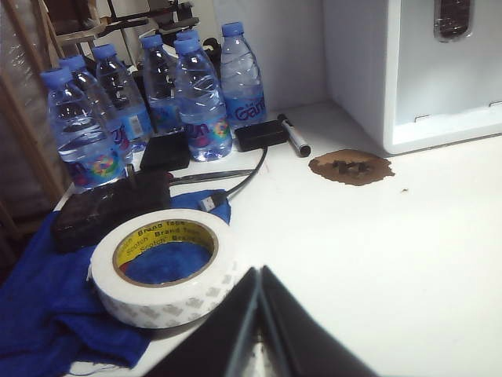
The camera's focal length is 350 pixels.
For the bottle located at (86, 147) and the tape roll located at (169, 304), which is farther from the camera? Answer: The bottle is deeper.
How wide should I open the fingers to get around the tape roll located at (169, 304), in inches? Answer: 4.3 in wide.
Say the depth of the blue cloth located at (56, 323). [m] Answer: Its depth is about 0.282 m.
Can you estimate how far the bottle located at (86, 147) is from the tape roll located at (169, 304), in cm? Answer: Straight line: 27.4 cm.
